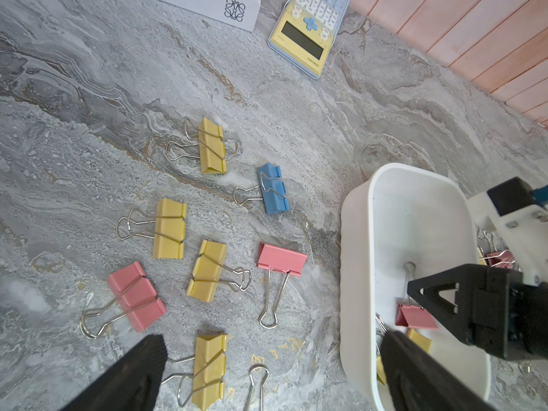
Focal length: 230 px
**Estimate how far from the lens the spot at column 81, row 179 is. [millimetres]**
Estimated at 205 millimetres.

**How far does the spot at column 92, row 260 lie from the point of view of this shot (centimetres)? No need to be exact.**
Roughly 20 centimetres.

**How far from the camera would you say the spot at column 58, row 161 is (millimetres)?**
202 millimetres or so.

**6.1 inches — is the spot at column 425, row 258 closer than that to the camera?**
no

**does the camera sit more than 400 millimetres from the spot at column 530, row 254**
no

